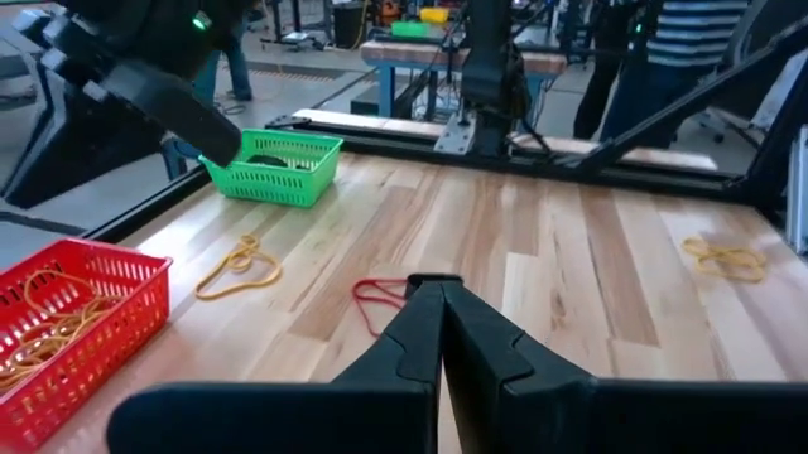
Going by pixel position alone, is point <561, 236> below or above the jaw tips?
above
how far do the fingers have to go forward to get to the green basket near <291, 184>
39 cm
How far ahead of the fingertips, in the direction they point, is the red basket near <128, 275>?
21 cm
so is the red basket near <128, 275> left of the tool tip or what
yes
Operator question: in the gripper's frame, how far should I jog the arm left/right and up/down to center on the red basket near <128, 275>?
left by 24 cm; down by 10 cm
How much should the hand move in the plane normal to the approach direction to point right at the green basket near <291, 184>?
left by 15 cm; down by 6 cm
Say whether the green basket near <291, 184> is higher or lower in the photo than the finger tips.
higher
